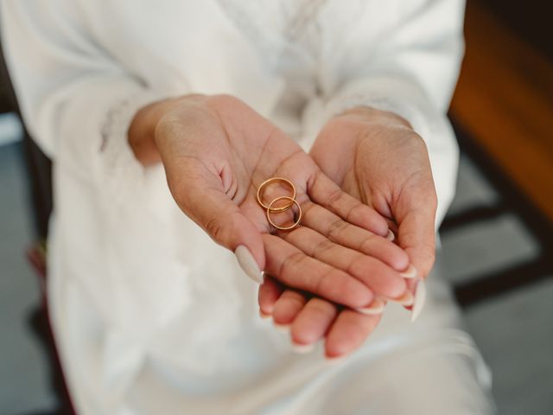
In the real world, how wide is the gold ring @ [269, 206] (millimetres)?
It's about 21mm across.
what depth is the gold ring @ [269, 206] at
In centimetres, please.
56.7cm.
